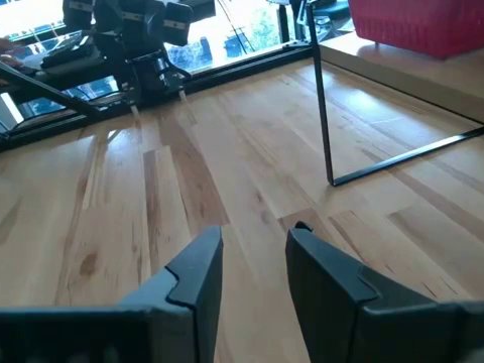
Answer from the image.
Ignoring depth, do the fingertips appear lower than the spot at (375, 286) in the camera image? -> no
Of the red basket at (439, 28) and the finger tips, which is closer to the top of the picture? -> the red basket at (439, 28)
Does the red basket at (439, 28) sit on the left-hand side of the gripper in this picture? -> no
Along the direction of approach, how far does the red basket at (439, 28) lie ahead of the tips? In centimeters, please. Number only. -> 11.1
